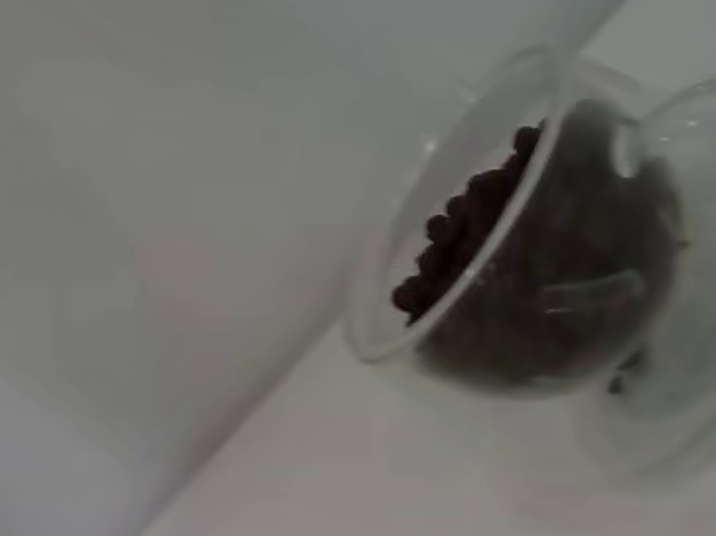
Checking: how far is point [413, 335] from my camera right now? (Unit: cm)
26.4
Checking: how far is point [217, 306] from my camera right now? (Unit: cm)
60.9
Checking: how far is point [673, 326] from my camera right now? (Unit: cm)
30.8
